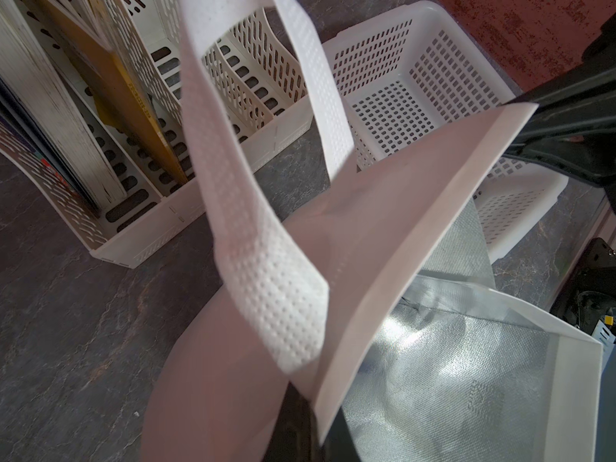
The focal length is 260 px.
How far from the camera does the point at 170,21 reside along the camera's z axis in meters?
0.382

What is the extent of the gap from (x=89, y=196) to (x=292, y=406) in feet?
1.146

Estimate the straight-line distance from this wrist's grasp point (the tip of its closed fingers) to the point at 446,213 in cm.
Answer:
7.1

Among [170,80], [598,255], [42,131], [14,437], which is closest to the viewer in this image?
[42,131]

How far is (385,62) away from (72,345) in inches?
23.31

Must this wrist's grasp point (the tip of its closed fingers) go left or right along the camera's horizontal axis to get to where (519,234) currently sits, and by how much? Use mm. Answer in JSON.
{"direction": "right", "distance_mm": 274}

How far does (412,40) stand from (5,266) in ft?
2.143

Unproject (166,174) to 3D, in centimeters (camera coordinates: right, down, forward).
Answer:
(-19.6, -7.4, 36.3)

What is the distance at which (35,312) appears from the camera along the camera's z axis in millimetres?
307

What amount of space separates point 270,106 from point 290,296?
0.419 m

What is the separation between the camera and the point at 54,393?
0.293 meters

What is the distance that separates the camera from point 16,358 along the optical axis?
0.963 feet

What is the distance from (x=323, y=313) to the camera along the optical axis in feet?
0.239

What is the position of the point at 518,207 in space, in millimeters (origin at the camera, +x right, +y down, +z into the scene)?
(310, -33, 377)

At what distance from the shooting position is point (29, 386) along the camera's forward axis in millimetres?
290

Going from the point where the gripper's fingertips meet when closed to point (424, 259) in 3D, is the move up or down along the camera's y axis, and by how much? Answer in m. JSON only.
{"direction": "up", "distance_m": 0.042}

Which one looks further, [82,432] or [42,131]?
[82,432]

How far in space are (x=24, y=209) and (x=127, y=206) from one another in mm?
118

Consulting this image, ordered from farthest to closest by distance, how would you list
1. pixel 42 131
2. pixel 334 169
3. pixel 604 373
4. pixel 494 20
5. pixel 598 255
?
pixel 494 20 → pixel 598 255 → pixel 604 373 → pixel 42 131 → pixel 334 169

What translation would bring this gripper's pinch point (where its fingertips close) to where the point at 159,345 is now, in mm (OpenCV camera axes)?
(-184, 83, 226)

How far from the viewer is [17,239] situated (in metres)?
0.320

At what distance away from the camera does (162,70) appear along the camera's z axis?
0.405 meters

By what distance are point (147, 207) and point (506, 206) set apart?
0.527 meters

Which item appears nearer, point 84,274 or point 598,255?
point 84,274

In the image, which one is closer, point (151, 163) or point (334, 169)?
point (334, 169)

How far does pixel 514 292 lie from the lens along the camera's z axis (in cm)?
43.9

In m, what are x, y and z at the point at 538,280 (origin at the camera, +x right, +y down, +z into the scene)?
(0.407, 0.082, 0.453)
